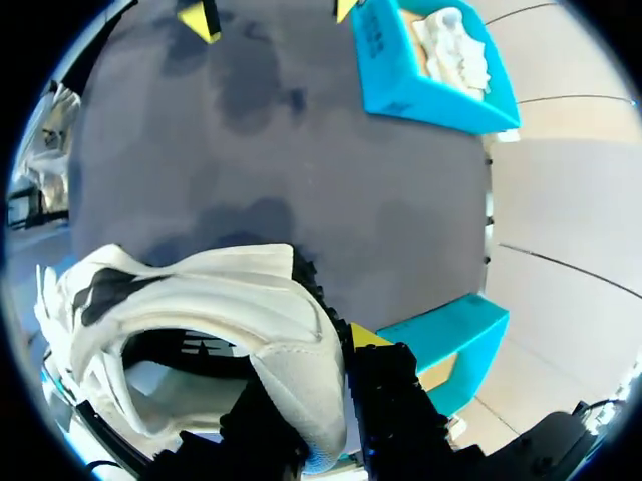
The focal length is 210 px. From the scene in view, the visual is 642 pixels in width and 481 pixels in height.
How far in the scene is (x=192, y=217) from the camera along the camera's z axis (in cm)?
26.1

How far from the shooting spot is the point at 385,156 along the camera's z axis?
1.071 feet

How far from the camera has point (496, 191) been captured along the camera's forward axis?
131.1 cm

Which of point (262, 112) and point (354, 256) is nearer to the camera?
point (262, 112)

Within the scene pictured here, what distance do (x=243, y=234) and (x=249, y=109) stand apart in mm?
192

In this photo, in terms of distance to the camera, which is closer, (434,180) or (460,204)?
(434,180)

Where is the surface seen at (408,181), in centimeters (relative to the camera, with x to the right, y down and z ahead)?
(13.2, -11.6, 34.9)

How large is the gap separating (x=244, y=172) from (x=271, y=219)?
8.1 cm

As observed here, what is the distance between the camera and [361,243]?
0.348 m

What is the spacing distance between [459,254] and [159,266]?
600 millimetres

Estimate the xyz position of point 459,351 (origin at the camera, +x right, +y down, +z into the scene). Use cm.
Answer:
(38.9, 32.6, 51.6)

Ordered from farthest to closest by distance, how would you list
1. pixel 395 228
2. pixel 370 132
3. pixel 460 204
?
pixel 460 204, pixel 395 228, pixel 370 132

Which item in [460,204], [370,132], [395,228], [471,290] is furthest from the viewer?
[471,290]

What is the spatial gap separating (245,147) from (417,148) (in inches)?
11.62

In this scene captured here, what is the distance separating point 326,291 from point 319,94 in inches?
12.80

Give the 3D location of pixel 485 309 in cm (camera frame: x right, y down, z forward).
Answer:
(35.1, 14.7, 38.9)

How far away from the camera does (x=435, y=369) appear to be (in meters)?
0.510

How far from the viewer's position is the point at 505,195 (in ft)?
4.017

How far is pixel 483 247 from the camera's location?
0.455 metres

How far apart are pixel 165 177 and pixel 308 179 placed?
23.0 cm

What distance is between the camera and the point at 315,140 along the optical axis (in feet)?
0.949

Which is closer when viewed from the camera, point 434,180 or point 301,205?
point 301,205

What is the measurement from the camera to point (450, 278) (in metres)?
0.437
